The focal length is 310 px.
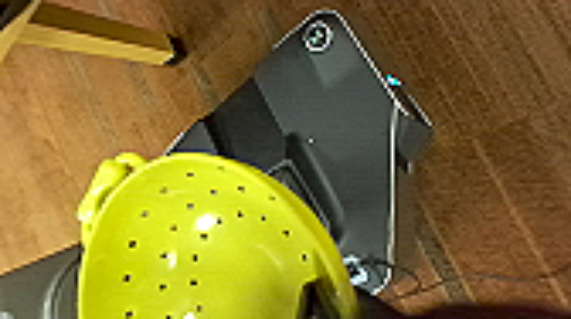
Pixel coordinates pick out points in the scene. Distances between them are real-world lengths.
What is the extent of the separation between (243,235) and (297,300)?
43 mm

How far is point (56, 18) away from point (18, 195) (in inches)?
67.93

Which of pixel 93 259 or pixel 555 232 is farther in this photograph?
pixel 555 232

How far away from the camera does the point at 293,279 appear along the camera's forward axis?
159 millimetres

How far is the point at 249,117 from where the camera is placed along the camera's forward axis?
743 millimetres

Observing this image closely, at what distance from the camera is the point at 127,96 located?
1298mm

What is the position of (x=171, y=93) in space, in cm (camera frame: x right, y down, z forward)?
(-43.4, -25.5, 117.8)

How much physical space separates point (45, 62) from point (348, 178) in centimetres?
170.1

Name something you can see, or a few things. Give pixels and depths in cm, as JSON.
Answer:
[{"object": "yellow-green perforated bowl", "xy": [192, 249], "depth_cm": 16.5}]

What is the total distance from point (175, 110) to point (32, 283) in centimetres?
104.0

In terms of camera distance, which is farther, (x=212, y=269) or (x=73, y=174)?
(x=73, y=174)

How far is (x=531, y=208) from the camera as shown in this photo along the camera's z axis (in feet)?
2.364

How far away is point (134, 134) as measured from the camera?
4.323ft

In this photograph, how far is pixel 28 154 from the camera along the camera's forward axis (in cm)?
177.0

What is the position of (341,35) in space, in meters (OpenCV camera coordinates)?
(0.106, -0.233, 0.575)

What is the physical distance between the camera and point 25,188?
186.3cm

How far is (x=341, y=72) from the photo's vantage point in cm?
58.0

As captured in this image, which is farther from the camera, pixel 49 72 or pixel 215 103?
pixel 49 72
